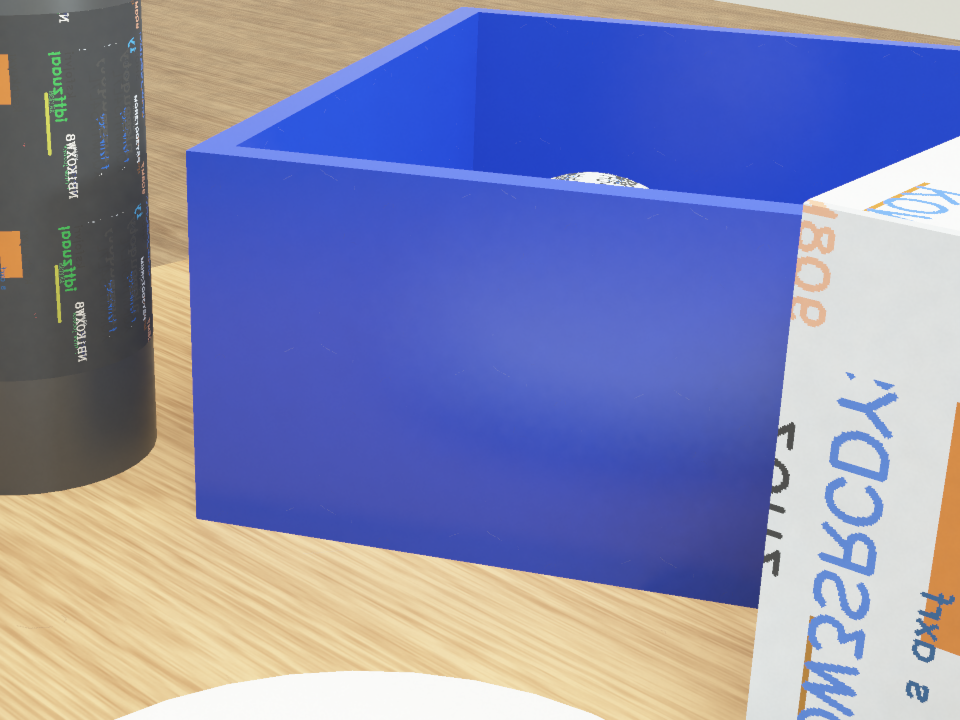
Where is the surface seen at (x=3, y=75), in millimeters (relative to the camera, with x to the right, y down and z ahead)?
(-141, -84, 482)

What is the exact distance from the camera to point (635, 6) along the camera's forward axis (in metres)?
5.741

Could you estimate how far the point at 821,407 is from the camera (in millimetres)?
338

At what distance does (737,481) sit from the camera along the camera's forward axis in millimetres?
466

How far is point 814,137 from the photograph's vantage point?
2.346 ft

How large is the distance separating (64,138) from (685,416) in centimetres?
20.6

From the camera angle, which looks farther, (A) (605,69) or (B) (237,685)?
(A) (605,69)

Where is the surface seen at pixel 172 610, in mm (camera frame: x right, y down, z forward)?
(-88, 72, 465)

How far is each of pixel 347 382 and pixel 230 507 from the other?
0.062m

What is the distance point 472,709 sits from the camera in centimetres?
39.9

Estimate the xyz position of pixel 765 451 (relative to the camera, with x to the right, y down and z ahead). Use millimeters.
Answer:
(81, 26, 461)

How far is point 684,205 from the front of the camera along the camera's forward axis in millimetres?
443

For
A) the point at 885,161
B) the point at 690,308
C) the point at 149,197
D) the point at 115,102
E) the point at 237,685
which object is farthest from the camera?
the point at 149,197

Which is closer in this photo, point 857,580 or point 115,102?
point 857,580

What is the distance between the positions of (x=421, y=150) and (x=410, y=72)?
0.040 m

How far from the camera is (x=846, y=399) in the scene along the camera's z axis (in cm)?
33.4

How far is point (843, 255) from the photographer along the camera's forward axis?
326 millimetres

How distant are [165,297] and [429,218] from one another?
28.4 cm

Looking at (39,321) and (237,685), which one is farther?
(39,321)

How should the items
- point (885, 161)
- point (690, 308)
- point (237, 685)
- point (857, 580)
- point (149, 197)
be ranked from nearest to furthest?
point (857, 580) → point (237, 685) → point (690, 308) → point (885, 161) → point (149, 197)

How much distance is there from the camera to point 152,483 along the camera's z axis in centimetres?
54.2

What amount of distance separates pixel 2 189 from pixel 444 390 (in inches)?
5.83

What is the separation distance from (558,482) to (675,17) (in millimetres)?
5243
